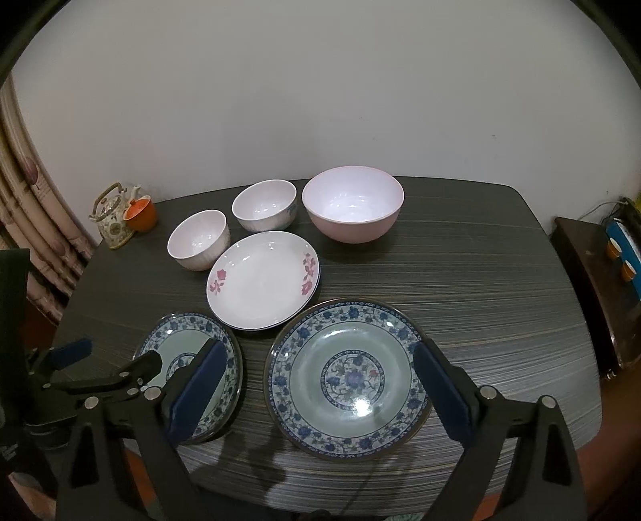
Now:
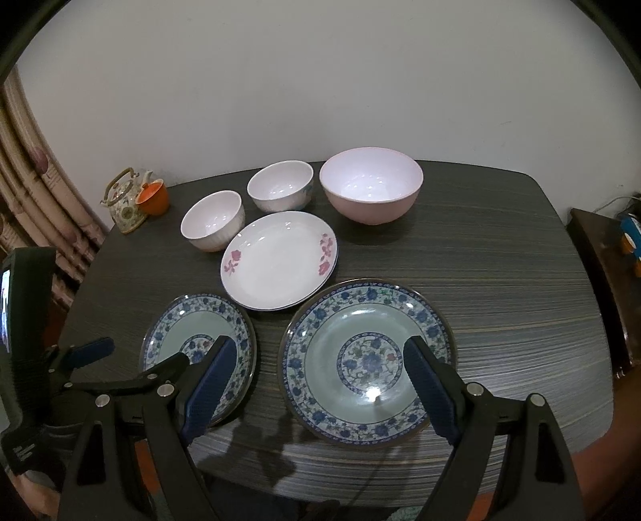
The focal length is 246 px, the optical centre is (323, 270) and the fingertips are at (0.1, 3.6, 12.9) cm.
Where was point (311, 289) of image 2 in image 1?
[295, 309]
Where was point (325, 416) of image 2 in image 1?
[310, 431]
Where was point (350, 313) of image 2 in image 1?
[332, 331]
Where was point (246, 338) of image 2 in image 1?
[232, 357]
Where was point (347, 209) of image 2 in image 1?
[328, 229]
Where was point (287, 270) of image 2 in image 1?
[271, 290]
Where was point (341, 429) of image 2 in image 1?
[326, 443]
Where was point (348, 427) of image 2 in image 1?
[333, 441]
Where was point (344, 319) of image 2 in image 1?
[327, 338]
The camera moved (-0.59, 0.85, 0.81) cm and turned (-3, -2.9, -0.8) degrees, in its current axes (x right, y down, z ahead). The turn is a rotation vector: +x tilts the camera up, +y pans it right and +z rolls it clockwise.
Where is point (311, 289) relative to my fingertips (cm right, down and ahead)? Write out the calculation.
Match in image 1: (295, 309)
Lens distortion: small
With the camera's turn undone = (295, 309) rotated by (3, 2.9, 0.8) degrees = (307, 295)
Disparity in y = 295 - 289 = 6 px, too small to triangulate
Depth ~ 30.0 cm
Right of the camera = (x - centre x) * depth / focal length = (311 - 323) * 30.0 / 246 = -1.5 cm
Down from the camera = (y - centre y) * depth / focal length = (289 - 270) * 30.0 / 246 = 2.3 cm
Offset = (right, down, depth) - fingertips = (-1.5, 2.3, 30.0) - (0.1, 3.6, 12.9) = (-1.6, -1.3, 17.1) cm
If I closed now, would that point be between the fingertips? no
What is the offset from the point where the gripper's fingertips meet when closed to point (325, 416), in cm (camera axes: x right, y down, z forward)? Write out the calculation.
Match in image 1: (310, 431)
Lens distortion: too large to triangulate
Depth ~ 21.7 cm
Right of the camera ~ 0.1 cm
Down from the camera ~ 14.8 cm
Offset = (right, down, depth) - fingertips = (0.1, 14.8, 21.7) - (0.1, 3.6, 12.9) = (0.0, 11.2, 8.8) cm
If I closed now, would that point be between the fingertips? no
